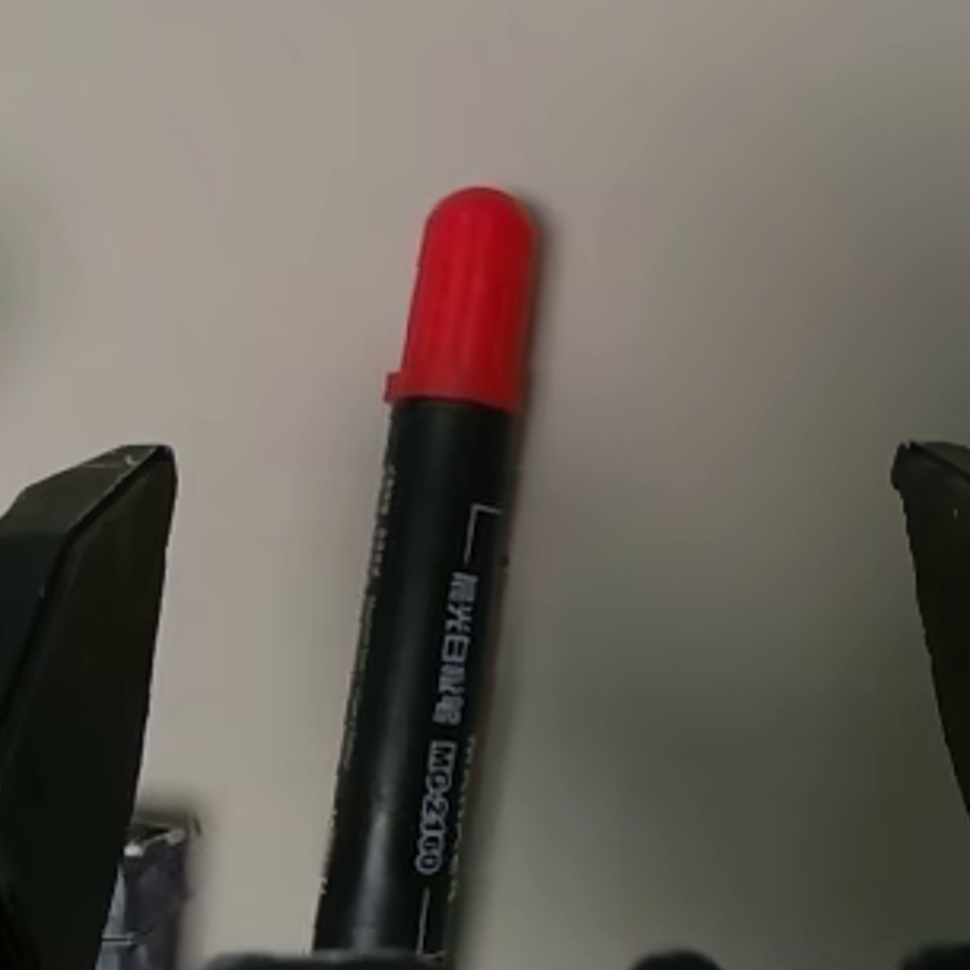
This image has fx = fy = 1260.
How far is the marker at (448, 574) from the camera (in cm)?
17.9
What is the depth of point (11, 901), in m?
0.079
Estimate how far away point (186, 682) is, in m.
0.192
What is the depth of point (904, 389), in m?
0.187
